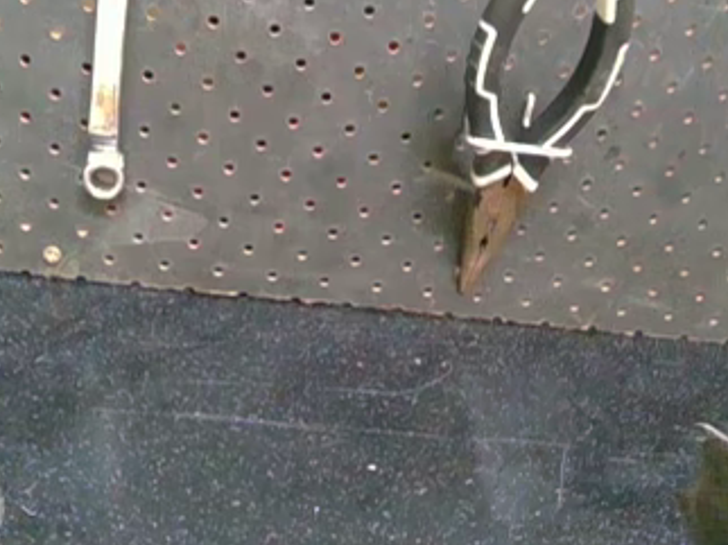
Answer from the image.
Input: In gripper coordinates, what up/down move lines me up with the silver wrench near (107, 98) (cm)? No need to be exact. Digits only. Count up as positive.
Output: -3
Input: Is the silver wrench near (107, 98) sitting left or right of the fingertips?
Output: left
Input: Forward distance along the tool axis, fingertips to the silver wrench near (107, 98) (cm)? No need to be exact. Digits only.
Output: 24
